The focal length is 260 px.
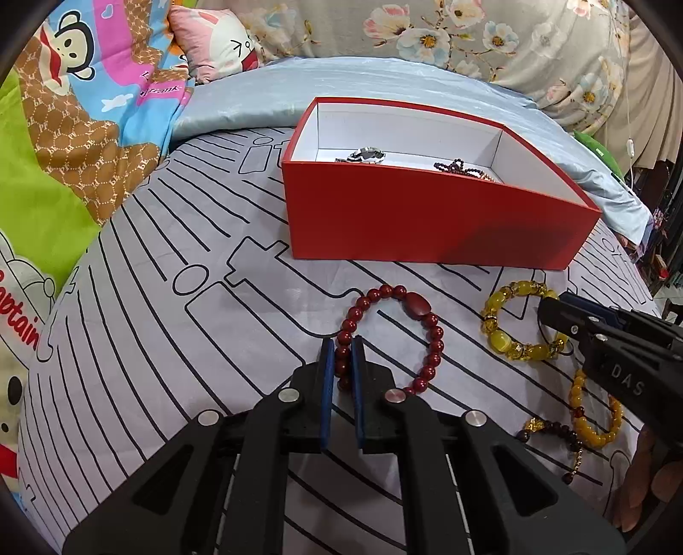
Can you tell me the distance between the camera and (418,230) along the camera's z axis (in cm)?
14.4

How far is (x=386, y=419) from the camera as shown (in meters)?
0.07

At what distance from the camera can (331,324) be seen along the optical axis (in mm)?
136

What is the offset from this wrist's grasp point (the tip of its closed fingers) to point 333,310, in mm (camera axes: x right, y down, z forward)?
(-4, -17, 11)

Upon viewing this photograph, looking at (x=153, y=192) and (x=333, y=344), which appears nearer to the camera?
(x=333, y=344)

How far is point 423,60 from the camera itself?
777mm

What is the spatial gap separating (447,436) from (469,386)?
63 mm

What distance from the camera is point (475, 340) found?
5.19 inches

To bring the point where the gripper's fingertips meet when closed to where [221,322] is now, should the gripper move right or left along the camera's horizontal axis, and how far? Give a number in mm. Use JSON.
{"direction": "left", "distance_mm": 66}

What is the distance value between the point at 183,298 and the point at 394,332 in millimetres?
126

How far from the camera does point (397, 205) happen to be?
0.429 ft

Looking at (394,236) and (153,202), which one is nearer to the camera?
(394,236)

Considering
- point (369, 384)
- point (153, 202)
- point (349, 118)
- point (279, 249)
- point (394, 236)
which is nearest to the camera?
point (369, 384)

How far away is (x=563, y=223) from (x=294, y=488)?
0.718ft

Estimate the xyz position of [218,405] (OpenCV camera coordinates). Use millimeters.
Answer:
(-58, 61, 103)

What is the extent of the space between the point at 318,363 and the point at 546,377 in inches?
5.40

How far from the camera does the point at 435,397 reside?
11.2 centimetres

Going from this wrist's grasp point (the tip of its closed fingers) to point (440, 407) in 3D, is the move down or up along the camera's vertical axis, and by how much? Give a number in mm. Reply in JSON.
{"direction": "down", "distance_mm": 28}

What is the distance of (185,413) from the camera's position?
98 millimetres

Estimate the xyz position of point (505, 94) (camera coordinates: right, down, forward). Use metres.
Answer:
(0.713, -0.796, 0.762)

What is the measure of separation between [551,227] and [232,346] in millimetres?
210

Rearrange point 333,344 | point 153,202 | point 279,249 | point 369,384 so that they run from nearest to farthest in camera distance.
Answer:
point 369,384, point 333,344, point 279,249, point 153,202

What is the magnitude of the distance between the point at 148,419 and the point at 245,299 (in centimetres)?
9.0

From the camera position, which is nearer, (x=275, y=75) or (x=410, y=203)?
(x=410, y=203)

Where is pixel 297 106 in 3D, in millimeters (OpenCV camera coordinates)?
(-61, -234, 301)

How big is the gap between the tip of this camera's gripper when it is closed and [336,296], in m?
0.03

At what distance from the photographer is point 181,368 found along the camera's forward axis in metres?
0.11
